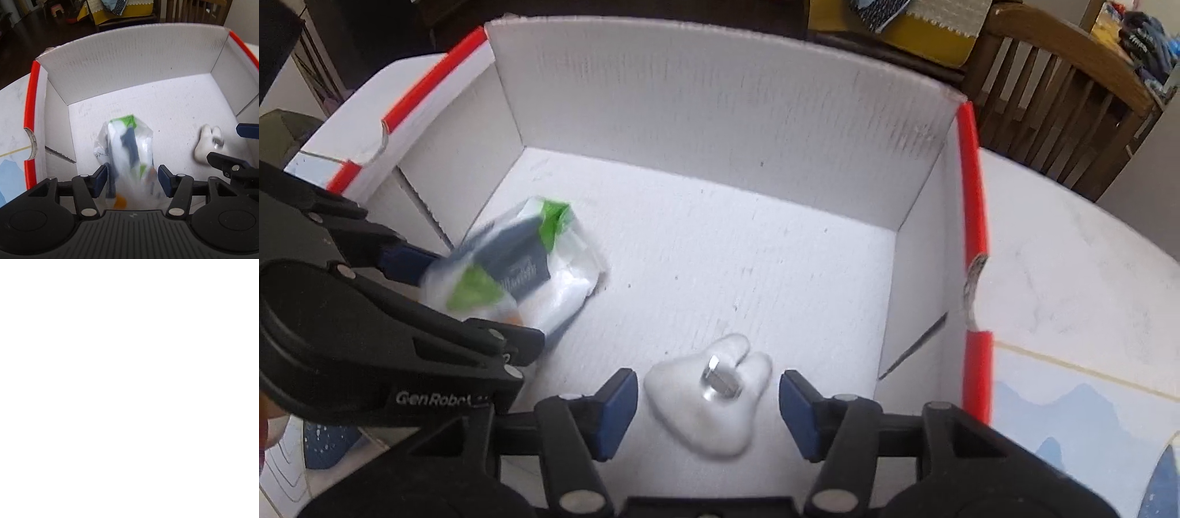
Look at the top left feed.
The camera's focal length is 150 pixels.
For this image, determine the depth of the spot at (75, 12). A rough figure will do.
63 in
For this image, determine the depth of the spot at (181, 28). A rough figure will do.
6 in
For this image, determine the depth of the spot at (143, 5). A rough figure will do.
47 in
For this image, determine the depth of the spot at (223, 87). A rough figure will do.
9 in
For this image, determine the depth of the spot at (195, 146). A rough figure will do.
7 in
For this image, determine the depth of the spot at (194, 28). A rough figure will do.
6 in
